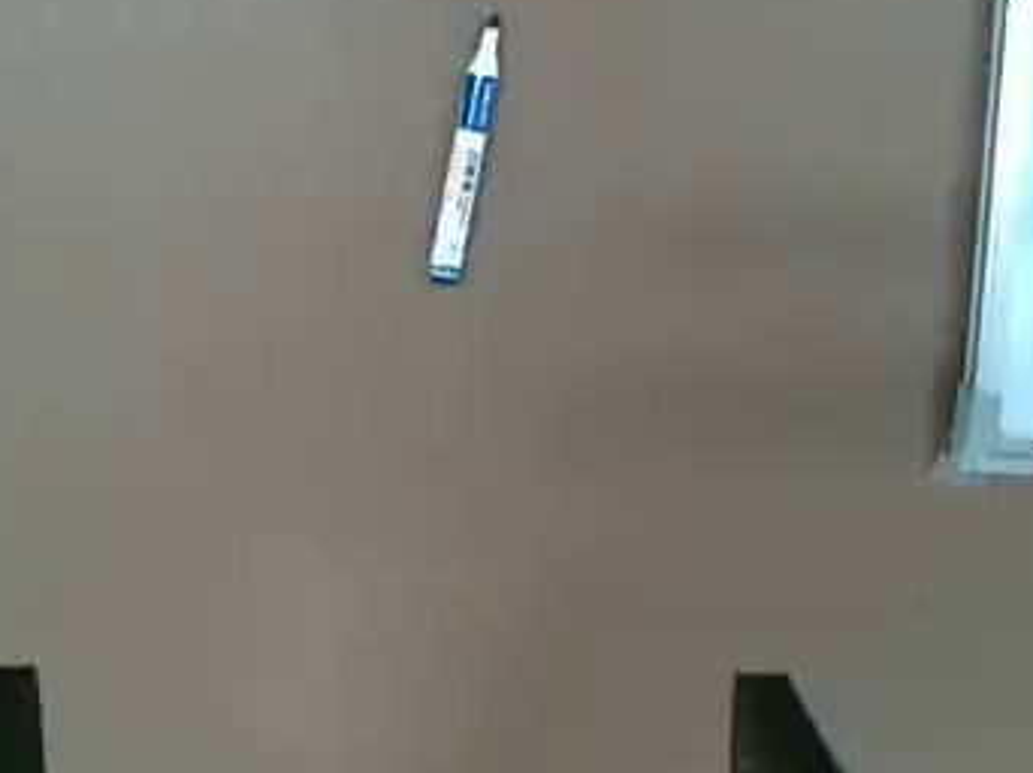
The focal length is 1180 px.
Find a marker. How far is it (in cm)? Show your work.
Pixel: (469, 149)
Endpoints: (441, 285), (495, 15)
Size in pixels = √((495 - 441)² + (285 - 15)²) = 275 px
Real size ≈ 13.8 cm
Distance = focal length · real size / size in pixels = 1180 · 13.8 / 275 = 59.2 cm
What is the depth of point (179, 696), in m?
0.660
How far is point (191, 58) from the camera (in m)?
0.593
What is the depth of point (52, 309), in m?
0.619
